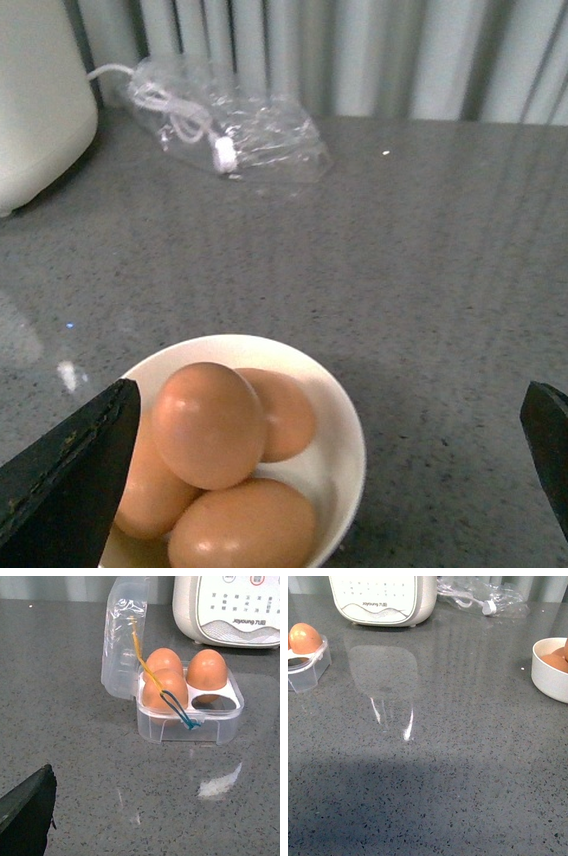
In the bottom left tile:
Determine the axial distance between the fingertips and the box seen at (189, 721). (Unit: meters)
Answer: 0.165 m
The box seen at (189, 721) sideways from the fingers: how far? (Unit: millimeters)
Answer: 18 mm right
